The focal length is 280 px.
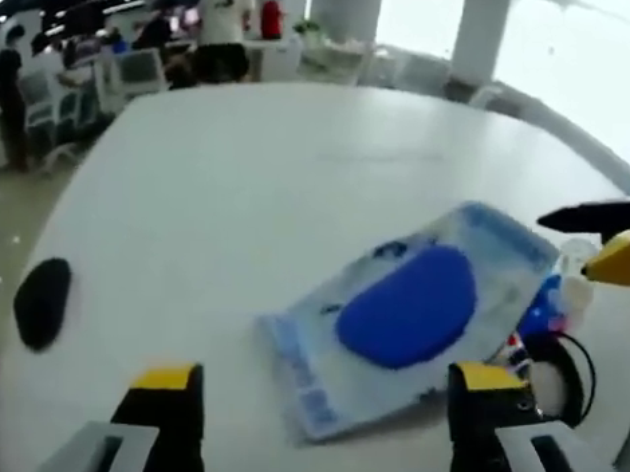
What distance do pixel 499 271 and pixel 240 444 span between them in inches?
8.08

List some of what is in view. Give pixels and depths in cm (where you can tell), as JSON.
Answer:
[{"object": "clear bag", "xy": [420, 314]}, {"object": "black mouse", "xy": [42, 303]}, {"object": "black cable coil", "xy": [560, 381]}, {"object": "white desk", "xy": [259, 187], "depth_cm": 35.5}]

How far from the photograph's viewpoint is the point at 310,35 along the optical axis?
2.578 meters

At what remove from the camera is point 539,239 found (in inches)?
6.12

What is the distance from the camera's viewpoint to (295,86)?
84.7cm

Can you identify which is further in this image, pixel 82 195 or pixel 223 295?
pixel 82 195

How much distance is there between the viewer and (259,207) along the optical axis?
32.2cm

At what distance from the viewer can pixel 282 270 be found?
10.06 inches

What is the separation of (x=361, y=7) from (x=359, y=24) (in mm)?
349

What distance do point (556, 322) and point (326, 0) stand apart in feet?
20.832

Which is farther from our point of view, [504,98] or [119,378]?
[504,98]

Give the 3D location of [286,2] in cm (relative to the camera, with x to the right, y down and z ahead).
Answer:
(-57.4, -436.3, 397.0)

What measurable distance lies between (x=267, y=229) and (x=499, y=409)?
261 millimetres

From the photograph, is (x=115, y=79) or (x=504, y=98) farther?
(x=504, y=98)

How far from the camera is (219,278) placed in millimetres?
240

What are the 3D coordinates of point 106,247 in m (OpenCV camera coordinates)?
(-0.224, 0.010, 0.246)

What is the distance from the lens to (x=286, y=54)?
8.175 ft

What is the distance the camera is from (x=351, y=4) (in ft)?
12.474
